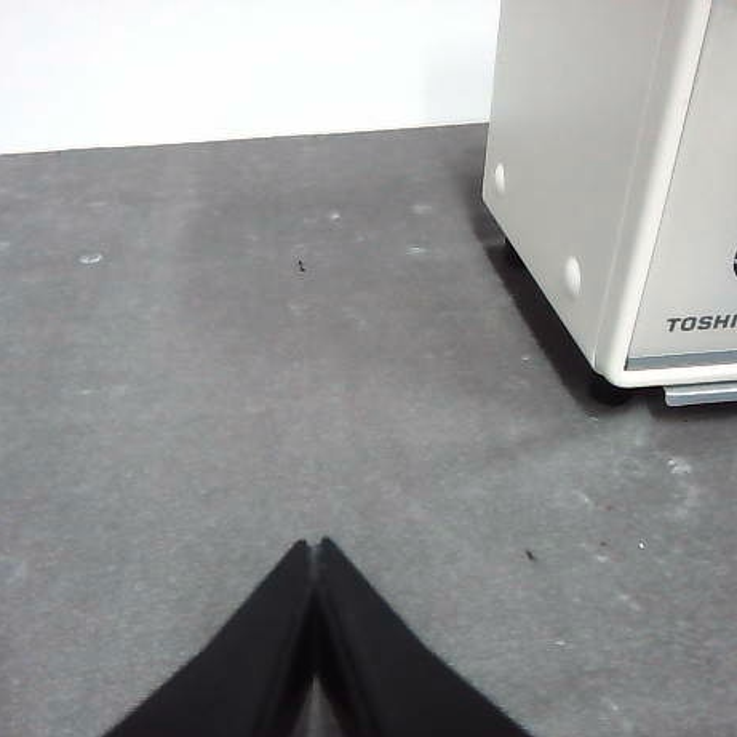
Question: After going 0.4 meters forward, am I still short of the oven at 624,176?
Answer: No

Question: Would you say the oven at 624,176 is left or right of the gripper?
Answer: right

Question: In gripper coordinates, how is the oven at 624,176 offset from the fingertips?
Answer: 0.113 meters to the right, 0.049 meters up, 0.175 meters forward

